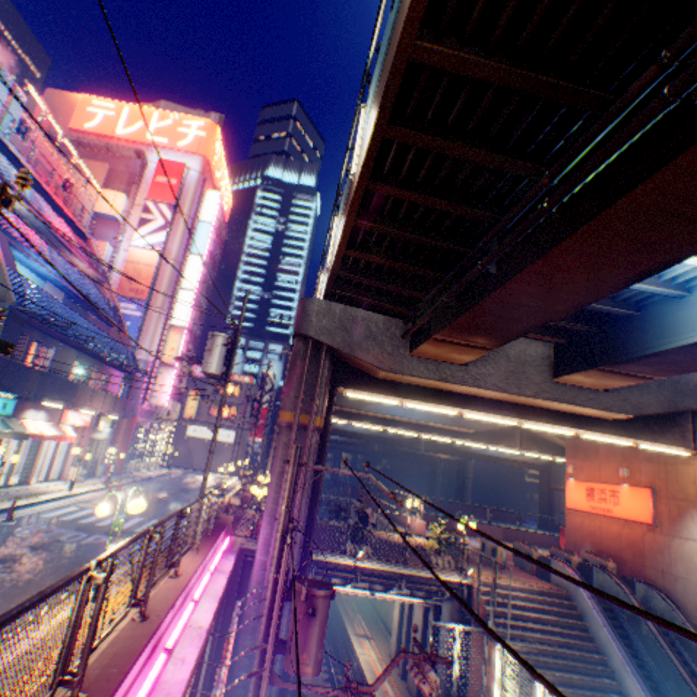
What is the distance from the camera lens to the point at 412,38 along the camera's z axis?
6.09 meters

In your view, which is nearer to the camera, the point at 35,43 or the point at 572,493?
the point at 572,493

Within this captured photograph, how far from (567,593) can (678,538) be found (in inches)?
210

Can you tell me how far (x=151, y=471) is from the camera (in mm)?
43962

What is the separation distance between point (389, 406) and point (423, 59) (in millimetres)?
25883

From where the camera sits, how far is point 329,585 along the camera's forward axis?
10.8 metres

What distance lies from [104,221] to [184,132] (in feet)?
37.6

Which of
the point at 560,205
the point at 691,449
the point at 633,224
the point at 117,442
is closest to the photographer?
the point at 633,224

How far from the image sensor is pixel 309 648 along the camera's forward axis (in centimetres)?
1018

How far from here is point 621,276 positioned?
898cm

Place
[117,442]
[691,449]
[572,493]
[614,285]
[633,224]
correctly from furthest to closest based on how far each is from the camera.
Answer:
1. [117,442]
2. [572,493]
3. [691,449]
4. [614,285]
5. [633,224]

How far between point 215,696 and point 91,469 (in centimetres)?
2697

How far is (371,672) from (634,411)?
721 inches

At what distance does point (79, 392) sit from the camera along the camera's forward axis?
24.0 metres

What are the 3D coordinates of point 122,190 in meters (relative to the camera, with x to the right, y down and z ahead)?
(-20.62, -14.41, 40.34)

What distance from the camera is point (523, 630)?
60.4 feet

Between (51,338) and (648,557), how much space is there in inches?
1172

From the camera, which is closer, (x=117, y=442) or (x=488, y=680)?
(x=488, y=680)

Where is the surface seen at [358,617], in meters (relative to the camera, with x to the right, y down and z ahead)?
(0.57, 18.00, 33.50)

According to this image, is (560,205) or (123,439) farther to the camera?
(123,439)

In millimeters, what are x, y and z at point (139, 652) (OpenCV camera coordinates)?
(-2704, 3867, 6247)

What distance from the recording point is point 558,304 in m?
10.8

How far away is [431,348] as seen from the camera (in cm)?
1617
